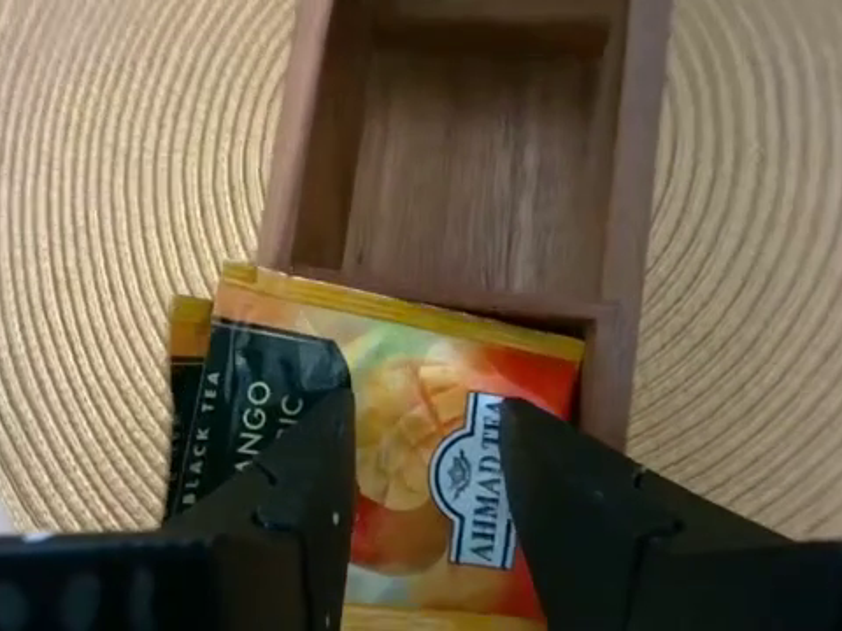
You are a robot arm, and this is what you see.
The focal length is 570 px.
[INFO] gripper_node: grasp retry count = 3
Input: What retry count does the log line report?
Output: The log line reports a grasp retry count of 3.
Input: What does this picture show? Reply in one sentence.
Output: A dark two-fingered gripper is positioned over Ahmad Tea mango sachets at a wooden box on a woven mat.
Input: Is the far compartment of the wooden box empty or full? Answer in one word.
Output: Empty
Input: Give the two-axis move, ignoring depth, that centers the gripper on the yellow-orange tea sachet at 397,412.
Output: 8 mm to the left; 2 mm up
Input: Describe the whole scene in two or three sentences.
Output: A wooden box with compartments sits on a round, tan woven mat. Colorful tea sachets with a mango picture lie at the near end of the box, partly over its left edge. Two dark gripper fingers reach in from the bottom of the view.
